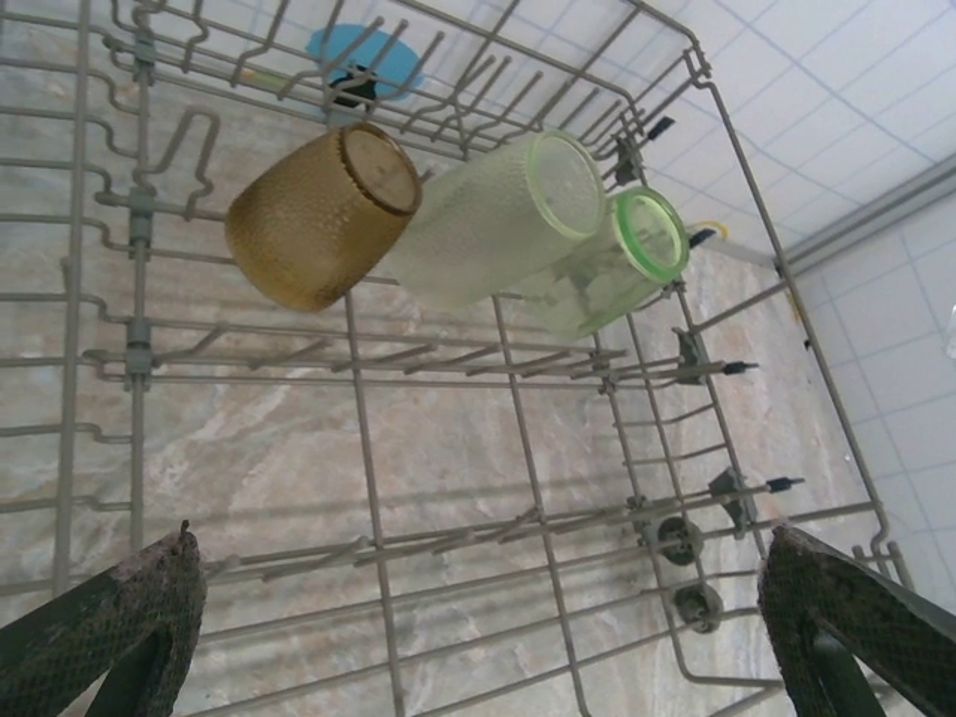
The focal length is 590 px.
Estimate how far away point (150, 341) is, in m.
0.280
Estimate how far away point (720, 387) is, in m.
0.581
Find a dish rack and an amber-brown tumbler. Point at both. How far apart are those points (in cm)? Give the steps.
Dish rack: pixel (141, 332), depth ≈ 27.6 cm
Amber-brown tumbler: pixel (309, 227), depth ≈ 26.6 cm
Gap across the image ≈ 9.6 cm
Depth gap = 27.6 - 26.6 = 1.0 cm
Total distance = √(gap across the image² + depth gap²) = √(9.6² + 1.0²) = 9.7 cm
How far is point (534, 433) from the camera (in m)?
0.428
